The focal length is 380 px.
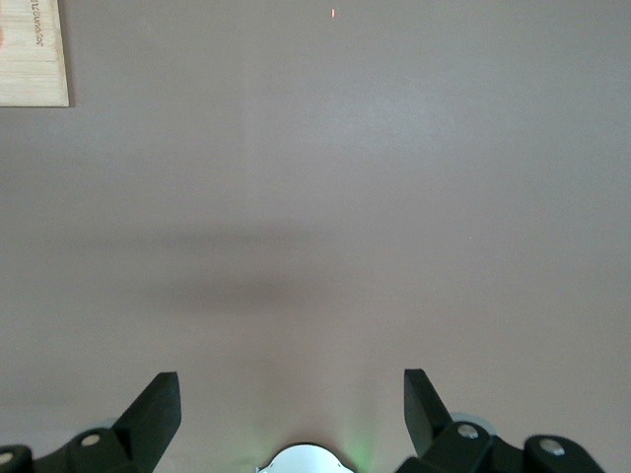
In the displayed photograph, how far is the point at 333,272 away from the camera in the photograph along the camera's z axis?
648 millimetres

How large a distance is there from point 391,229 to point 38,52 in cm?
61.5

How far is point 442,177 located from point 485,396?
40.7cm

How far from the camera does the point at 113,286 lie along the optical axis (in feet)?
2.155

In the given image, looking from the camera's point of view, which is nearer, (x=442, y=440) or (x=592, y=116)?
(x=442, y=440)

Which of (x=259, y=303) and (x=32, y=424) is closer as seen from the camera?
(x=259, y=303)

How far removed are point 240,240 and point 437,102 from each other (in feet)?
1.268

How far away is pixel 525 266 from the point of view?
0.643 m

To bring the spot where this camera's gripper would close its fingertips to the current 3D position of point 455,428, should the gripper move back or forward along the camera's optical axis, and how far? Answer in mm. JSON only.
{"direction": "back", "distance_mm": 57}

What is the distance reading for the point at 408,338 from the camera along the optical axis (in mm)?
670

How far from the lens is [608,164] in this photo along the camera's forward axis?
0.609m

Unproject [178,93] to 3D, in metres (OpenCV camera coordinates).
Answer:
(-0.218, -0.228, 0.595)

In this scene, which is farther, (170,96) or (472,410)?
(472,410)

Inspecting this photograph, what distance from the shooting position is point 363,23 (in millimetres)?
574

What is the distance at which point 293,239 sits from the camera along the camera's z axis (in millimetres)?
638

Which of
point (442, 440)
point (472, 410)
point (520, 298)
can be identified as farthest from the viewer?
point (472, 410)

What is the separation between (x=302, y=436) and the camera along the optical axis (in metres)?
0.710

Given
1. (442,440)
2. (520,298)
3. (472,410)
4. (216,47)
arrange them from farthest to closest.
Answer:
(472,410)
(520,298)
(216,47)
(442,440)

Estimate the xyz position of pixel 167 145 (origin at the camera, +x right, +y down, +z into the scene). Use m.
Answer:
(-0.242, -0.149, 0.611)

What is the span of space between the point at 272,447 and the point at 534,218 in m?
0.624

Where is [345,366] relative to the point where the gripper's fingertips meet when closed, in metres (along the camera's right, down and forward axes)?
(0.060, 0.169, 0.518)

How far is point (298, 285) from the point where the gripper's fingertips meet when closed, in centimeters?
49.1

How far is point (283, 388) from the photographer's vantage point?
0.691m

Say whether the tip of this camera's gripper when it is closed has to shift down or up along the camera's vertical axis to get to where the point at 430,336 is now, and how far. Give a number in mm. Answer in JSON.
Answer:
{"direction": "down", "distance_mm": 113}

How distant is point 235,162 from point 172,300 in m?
0.264

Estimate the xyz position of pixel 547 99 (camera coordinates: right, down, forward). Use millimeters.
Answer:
(359, -218, 592)

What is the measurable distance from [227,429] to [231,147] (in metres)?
0.513
